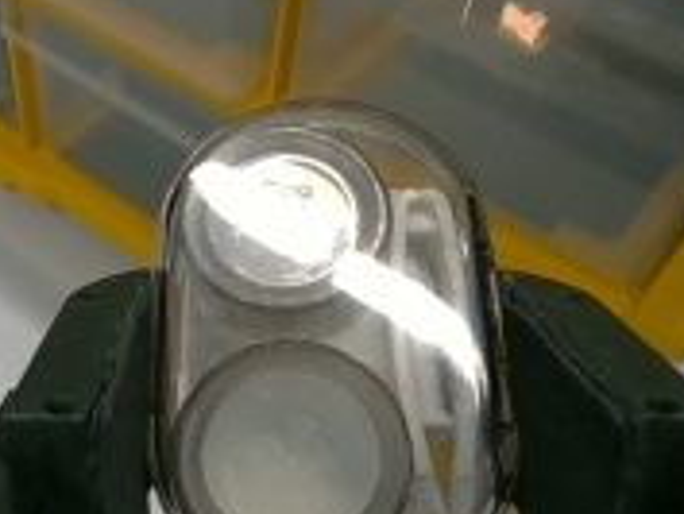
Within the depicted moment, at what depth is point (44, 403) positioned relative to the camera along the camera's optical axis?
66mm

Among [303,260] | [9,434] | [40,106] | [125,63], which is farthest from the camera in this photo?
[40,106]

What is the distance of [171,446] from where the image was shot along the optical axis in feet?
0.267

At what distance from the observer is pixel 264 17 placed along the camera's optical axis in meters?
0.238

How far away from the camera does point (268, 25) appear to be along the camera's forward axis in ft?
0.784

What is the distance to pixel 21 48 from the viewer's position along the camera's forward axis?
0.313 m

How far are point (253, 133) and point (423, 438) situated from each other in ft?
0.125

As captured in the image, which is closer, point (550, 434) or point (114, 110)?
point (550, 434)

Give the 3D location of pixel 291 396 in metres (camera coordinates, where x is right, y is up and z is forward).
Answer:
(-0.005, -0.013, 0.081)

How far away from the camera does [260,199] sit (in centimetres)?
9.0

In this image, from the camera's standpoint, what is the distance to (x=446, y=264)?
0.289 feet

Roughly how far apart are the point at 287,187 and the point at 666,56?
0.401 feet

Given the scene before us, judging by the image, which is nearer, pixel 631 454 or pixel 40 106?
pixel 631 454

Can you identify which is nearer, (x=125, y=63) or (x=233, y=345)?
(x=233, y=345)

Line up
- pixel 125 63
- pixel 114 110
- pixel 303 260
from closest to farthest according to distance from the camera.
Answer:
1. pixel 303 260
2. pixel 125 63
3. pixel 114 110

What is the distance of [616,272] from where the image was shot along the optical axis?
22.4 centimetres

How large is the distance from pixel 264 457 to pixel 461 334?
0.023 m

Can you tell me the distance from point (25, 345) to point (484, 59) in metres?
0.210

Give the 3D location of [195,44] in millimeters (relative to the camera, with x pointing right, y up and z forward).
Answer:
(-46, 65, 256)

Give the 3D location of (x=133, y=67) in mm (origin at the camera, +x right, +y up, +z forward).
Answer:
(-69, 63, 274)

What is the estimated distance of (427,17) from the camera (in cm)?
21.1

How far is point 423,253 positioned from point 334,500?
0.027 metres

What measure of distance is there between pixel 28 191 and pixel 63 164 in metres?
0.025
